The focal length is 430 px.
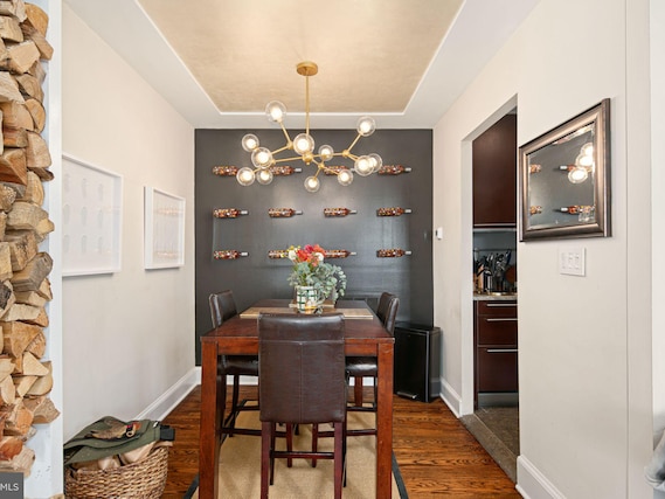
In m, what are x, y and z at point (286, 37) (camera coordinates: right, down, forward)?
(-0.28, -1.27, 2.56)

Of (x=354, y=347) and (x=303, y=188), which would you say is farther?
(x=303, y=188)

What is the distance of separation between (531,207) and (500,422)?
185 centimetres

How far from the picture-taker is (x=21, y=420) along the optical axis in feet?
3.85

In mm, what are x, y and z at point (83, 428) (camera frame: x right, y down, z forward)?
(-1338, 960, 2250)

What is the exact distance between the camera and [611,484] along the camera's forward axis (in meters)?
1.67

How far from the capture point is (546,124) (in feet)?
7.08

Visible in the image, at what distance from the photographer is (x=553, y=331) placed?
210 centimetres

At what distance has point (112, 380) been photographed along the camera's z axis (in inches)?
102

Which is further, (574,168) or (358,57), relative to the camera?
(358,57)

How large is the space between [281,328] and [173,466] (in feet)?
4.52

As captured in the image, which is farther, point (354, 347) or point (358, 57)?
point (358, 57)

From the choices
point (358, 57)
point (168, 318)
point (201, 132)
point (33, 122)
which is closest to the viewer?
point (33, 122)

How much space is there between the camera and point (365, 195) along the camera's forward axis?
14.3ft

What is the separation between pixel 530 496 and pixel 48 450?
2.25 m

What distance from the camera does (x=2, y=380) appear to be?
3.68ft

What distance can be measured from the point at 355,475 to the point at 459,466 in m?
0.65

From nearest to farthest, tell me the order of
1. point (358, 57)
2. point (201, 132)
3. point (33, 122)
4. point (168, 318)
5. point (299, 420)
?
point (33, 122), point (299, 420), point (358, 57), point (168, 318), point (201, 132)

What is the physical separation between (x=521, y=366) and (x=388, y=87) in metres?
2.23

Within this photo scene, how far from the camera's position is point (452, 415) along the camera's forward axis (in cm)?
351

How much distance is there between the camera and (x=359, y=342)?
2.13m

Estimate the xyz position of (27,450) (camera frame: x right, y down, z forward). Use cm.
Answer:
(-90, 59, 122)

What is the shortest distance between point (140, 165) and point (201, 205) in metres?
1.31
